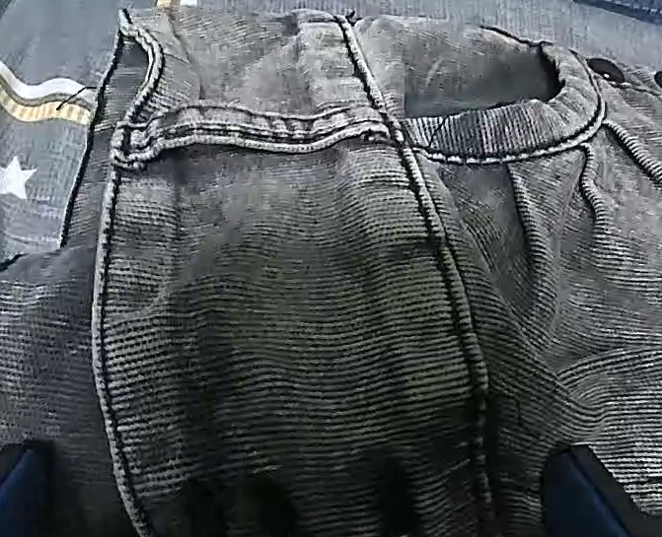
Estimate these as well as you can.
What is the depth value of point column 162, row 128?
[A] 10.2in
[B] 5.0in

B

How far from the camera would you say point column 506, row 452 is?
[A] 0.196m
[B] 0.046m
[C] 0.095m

C

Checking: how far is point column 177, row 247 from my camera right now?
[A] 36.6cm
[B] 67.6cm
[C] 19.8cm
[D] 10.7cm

D

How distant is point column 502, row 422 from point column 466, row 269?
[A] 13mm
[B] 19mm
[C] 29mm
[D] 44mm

C

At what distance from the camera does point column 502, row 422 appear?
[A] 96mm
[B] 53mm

A

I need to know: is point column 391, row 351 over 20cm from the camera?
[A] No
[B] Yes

A

